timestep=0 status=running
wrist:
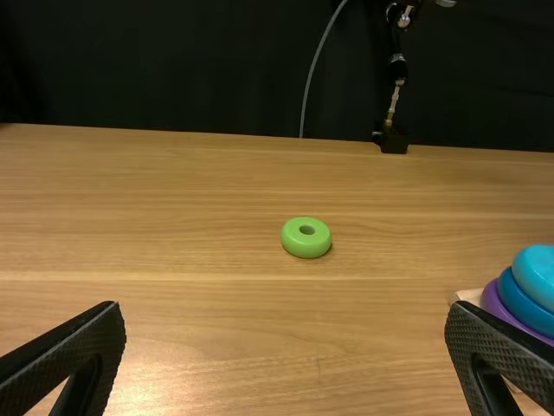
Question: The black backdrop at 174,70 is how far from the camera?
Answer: 0.608 m.

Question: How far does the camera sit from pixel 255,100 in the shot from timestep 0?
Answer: 0.647 m.

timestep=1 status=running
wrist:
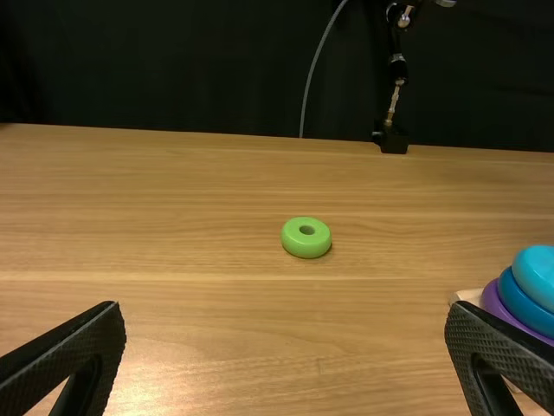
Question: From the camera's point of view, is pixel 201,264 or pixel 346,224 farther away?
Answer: Pixel 346,224.

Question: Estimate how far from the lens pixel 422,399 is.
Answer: 0.230 m.

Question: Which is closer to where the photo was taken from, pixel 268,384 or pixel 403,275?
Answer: Pixel 268,384.

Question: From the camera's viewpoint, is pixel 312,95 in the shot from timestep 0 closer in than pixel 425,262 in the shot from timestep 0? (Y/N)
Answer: N.

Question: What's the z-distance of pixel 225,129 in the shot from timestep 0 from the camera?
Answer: 0.671 m.

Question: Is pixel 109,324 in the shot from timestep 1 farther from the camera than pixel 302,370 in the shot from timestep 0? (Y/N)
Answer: N.

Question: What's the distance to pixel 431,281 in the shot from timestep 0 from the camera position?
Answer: 0.330 m.

